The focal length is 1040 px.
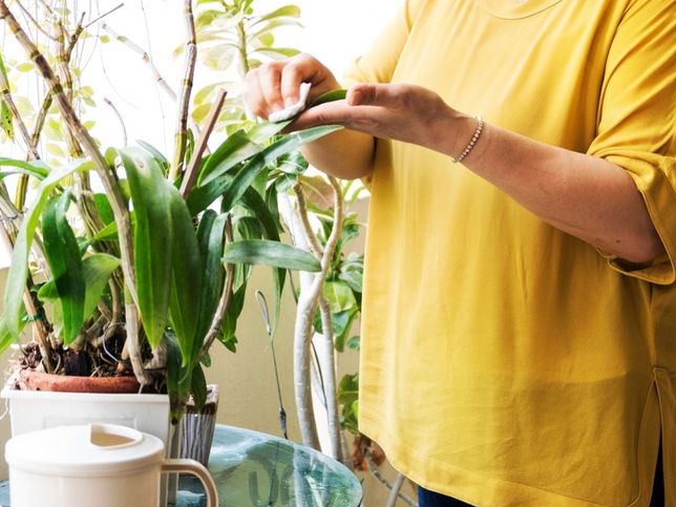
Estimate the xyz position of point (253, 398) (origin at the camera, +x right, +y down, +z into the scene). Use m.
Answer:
(-0.17, 0.28, 2.02)

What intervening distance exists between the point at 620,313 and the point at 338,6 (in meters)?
1.78

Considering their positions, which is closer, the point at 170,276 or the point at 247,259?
the point at 170,276

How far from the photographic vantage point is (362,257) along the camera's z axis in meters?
1.93

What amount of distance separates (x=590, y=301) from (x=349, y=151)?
32 centimetres

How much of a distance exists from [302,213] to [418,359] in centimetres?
55

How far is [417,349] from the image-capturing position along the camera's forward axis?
1109mm

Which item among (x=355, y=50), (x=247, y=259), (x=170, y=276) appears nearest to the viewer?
(x=170, y=276)

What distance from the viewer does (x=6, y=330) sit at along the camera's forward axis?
3.60 ft

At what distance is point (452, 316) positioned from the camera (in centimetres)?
107

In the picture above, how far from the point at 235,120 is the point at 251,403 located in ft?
1.91

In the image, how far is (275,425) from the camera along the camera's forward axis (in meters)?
2.09

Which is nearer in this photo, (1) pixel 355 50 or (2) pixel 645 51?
(2) pixel 645 51

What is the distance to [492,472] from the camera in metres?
1.04

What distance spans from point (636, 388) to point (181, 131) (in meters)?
0.52

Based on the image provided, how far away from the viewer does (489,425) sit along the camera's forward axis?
1.04 metres

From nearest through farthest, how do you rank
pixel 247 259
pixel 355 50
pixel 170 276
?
pixel 170 276, pixel 247 259, pixel 355 50

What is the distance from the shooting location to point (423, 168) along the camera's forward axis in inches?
43.4

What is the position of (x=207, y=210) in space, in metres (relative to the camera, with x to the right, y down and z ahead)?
(-0.13, -0.04, 1.06)

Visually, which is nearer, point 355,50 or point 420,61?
point 420,61

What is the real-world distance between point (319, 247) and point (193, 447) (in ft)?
1.72

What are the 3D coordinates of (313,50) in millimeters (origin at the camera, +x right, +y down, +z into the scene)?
(-61, -503, 2574)

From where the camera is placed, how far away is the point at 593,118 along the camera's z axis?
1010 millimetres
